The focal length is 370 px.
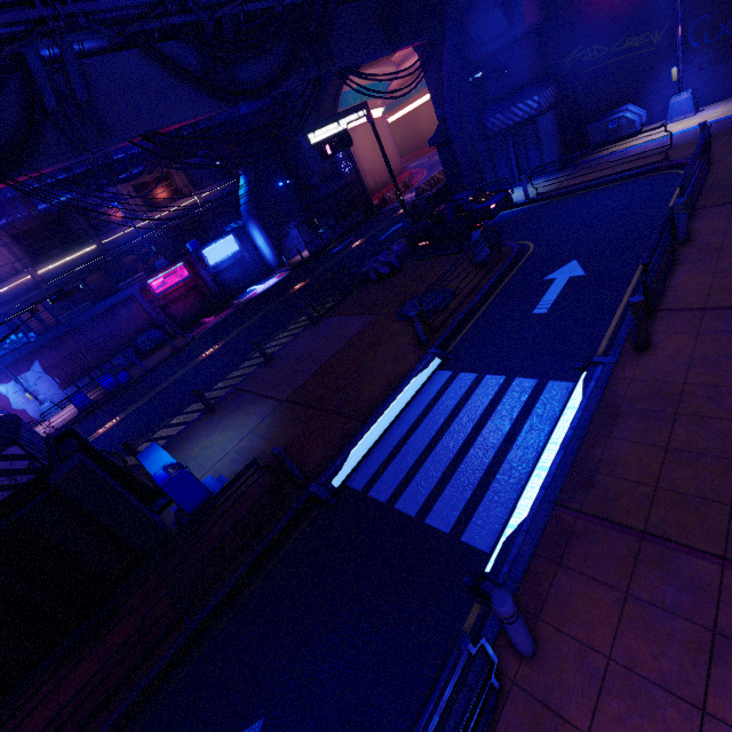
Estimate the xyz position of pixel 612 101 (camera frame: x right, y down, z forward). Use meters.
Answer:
(12.63, -13.56, 18.75)

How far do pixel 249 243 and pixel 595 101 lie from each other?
89.7 ft

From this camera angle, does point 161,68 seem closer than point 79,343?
Yes

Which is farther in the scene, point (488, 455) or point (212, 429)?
point (212, 429)

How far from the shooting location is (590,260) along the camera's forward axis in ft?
34.8

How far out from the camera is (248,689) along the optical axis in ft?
16.9

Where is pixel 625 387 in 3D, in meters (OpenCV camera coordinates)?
(4.43, 0.36, 6.25)

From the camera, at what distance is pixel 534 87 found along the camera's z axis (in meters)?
18.0

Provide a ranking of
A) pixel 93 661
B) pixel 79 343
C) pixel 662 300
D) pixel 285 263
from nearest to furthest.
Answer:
1. pixel 93 661
2. pixel 662 300
3. pixel 79 343
4. pixel 285 263

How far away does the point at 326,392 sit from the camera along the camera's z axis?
35.2 feet

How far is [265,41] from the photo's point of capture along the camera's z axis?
13500mm

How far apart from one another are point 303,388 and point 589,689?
9.40m

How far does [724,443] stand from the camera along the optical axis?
190 inches

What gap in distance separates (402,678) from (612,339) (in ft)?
23.4

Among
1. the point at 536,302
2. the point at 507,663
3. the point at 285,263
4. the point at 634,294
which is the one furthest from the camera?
the point at 285,263

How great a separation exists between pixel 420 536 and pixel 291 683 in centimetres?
262

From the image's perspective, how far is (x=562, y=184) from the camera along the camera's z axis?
1691 cm

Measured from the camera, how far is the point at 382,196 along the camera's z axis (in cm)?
3725

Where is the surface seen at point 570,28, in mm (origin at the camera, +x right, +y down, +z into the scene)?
(10058, -16651, 18031)

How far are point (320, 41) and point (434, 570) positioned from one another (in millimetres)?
19192

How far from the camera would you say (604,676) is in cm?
359

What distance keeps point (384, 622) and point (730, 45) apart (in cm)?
2507

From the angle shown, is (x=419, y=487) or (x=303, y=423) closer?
(x=419, y=487)
